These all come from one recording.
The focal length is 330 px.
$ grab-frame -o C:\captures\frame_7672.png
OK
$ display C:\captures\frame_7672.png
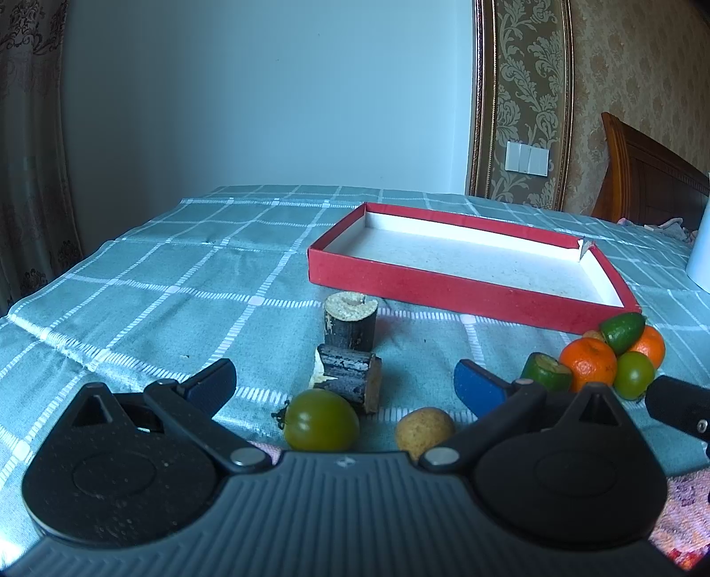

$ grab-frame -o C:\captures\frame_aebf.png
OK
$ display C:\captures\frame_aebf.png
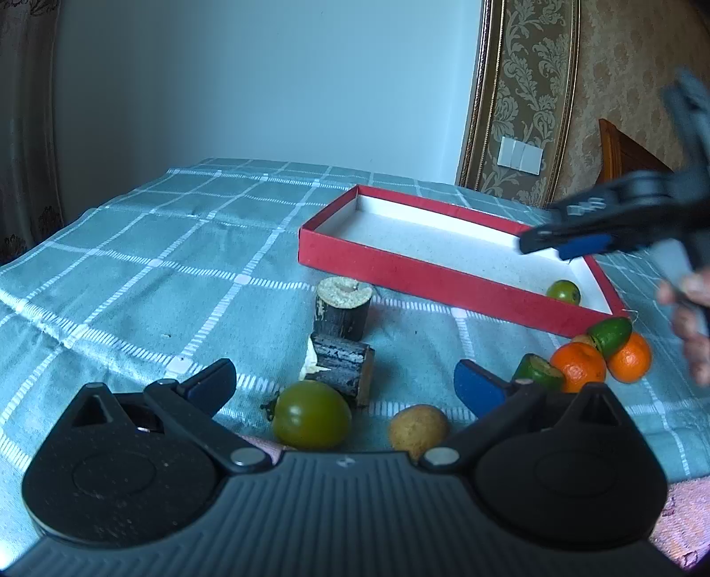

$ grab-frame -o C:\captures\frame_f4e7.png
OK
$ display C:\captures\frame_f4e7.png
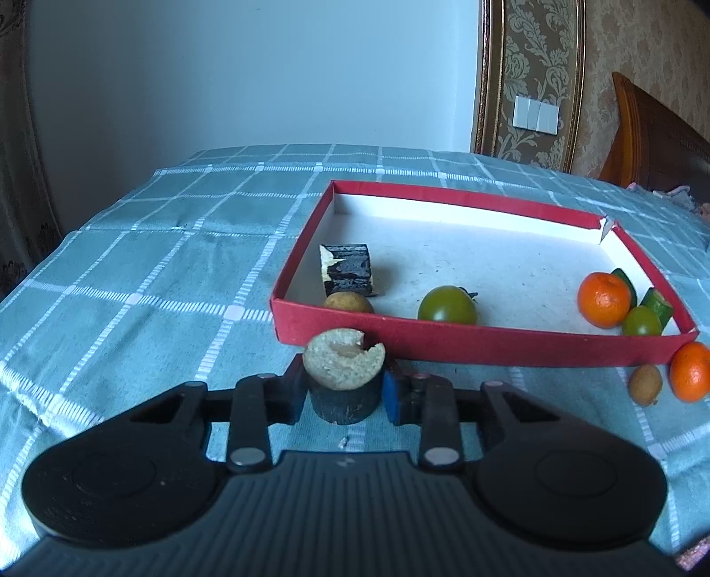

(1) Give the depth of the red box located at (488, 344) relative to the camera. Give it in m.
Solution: 0.163
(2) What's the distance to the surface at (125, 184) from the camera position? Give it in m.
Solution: 0.746
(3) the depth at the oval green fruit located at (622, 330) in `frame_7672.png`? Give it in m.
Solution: 0.177
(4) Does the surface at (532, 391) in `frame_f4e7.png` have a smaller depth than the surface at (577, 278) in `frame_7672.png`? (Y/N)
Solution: Y
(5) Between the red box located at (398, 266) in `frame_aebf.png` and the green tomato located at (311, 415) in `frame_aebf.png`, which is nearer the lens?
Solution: green tomato
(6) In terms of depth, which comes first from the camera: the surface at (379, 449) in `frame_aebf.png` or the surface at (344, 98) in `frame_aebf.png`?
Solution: surface at (379, 449) in `frame_aebf.png`
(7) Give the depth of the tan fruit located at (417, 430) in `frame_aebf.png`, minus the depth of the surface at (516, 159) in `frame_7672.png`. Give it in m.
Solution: -0.722
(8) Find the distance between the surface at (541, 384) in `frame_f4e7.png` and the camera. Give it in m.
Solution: 0.164
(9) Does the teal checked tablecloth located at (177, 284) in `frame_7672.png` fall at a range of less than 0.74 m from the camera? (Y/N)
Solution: Y
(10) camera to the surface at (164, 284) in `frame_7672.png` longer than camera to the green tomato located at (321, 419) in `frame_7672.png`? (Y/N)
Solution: Y
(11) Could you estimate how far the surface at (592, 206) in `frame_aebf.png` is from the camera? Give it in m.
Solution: 0.157
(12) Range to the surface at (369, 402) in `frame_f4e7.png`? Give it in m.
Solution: 0.133
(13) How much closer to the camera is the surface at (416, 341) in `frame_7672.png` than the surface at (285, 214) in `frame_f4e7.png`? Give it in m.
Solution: 0.103
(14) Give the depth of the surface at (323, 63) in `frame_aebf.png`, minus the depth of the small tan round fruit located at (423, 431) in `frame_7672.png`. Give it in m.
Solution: 0.599
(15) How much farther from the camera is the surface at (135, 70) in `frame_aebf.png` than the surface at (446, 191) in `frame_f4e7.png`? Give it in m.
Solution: 0.326
